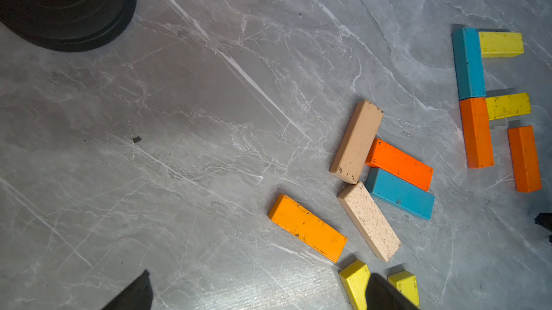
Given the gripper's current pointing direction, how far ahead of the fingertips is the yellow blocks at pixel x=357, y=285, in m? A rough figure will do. approximately 0.09m
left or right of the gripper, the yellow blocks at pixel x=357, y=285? right
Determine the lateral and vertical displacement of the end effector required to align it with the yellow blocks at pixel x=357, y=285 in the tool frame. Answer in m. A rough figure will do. right by 0.10m / down by 0.13m
